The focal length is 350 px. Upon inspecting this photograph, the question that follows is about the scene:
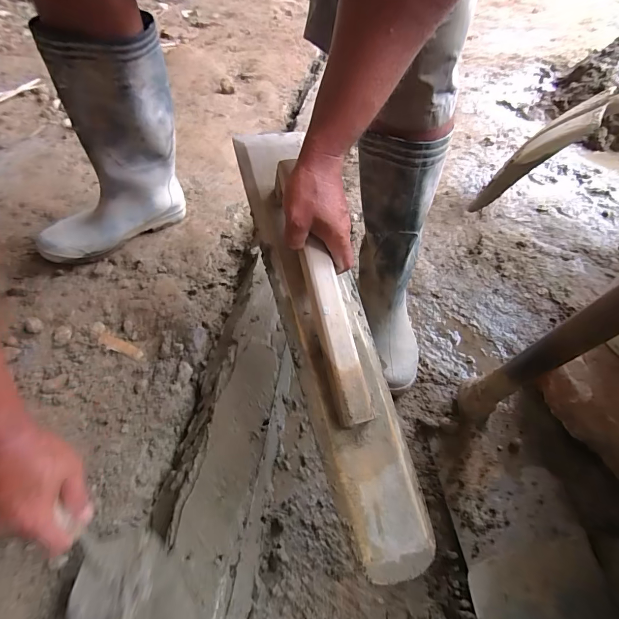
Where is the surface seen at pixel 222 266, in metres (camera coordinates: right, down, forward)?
(-0.177, -0.087, 0.723)

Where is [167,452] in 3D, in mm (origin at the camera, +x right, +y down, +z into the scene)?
(-208, 211, 519)

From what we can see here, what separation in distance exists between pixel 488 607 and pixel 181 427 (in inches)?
17.70

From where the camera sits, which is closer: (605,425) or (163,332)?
(605,425)

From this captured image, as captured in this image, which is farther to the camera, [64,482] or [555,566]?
[555,566]

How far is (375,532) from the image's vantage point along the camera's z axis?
0.34m

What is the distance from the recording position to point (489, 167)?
39.41 inches

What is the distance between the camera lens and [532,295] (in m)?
0.72

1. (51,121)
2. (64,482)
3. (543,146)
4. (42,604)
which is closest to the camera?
(64,482)

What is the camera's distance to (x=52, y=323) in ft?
1.91

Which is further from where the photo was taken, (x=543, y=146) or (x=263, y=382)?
(x=543, y=146)

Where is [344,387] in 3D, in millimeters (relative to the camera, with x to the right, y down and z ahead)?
(36, 81, 367)

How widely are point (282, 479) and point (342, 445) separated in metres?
0.20

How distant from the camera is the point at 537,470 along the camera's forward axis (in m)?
0.51

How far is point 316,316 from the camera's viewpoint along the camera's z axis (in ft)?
1.31

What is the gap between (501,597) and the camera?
400mm

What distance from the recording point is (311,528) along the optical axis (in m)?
0.48

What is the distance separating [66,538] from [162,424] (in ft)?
0.62

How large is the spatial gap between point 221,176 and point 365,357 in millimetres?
682

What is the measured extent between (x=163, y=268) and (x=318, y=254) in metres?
0.40

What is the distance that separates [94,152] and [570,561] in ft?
2.86

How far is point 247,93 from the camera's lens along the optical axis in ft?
3.87

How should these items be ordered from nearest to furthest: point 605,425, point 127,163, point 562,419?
1. point 605,425
2. point 562,419
3. point 127,163
